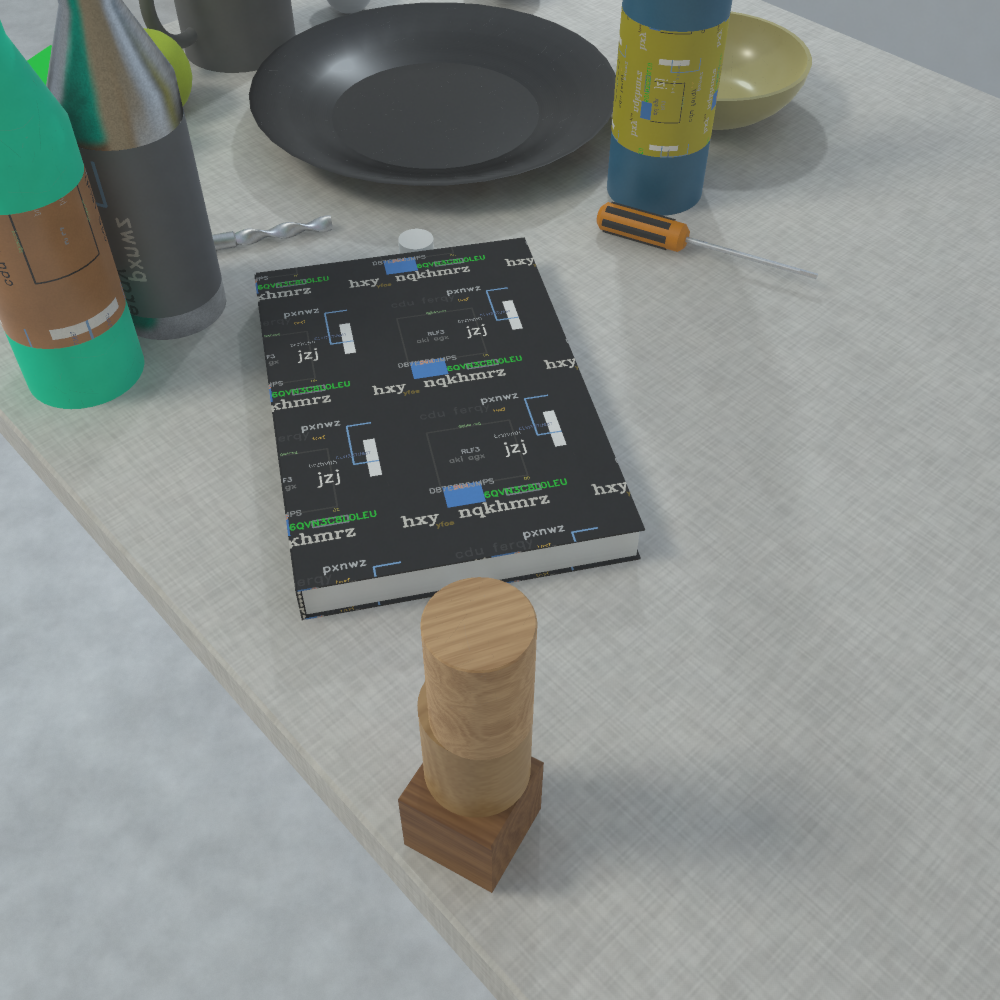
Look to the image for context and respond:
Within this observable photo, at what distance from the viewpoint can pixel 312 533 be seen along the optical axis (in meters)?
0.48

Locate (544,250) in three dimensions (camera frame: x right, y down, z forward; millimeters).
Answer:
(26, -148, 654)

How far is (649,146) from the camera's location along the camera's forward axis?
645 millimetres

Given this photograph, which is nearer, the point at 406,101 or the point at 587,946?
the point at 587,946

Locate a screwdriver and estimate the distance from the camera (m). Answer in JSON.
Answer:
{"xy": [666, 233], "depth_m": 0.642}

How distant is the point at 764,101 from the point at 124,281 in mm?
409

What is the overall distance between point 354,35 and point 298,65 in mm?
57

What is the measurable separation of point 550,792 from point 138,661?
1077 millimetres

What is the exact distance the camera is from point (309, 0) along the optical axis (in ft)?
2.87

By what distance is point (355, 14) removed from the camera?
31.70 inches

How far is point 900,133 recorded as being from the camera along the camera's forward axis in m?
0.74

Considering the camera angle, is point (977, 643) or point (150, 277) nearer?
point (977, 643)

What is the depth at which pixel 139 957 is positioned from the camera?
1.14 meters

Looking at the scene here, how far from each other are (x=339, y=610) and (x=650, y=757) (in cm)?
14.6

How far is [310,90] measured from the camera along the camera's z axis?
2.494ft

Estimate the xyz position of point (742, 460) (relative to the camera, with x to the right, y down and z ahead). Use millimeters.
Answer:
(118, -19, 539)

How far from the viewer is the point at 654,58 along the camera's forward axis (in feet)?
1.99

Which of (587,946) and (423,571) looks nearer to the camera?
(587,946)

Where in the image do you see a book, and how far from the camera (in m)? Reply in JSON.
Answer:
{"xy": [433, 428], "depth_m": 0.524}
